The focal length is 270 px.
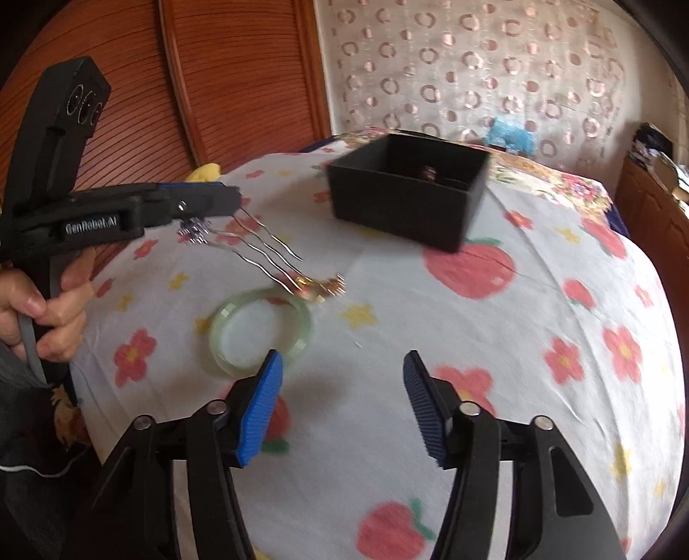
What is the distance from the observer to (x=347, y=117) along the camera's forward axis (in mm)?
1919

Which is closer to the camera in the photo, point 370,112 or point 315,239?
point 315,239

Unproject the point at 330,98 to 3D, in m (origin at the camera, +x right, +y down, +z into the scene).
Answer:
(-0.105, -1.649, 1.834)

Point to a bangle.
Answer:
(259,332)

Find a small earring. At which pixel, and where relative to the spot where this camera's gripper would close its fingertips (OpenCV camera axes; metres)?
(323,287), offset (-0.015, -0.038, 0.057)

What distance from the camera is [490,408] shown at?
0.115m

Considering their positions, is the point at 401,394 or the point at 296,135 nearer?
the point at 401,394

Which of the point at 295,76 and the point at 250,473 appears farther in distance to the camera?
the point at 295,76

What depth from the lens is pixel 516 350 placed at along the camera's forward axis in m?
0.135

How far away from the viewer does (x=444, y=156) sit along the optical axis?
0.250 meters

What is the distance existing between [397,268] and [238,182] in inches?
12.16

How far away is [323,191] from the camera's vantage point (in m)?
0.296

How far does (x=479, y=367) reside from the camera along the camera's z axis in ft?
0.435

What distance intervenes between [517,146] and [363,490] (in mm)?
2022

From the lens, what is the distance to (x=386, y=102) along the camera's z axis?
1688 millimetres

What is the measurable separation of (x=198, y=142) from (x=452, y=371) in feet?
3.130

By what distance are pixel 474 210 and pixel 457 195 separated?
0.052 meters

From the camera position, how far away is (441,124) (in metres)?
1.616

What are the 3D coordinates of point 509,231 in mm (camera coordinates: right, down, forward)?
(158, -56, 212)
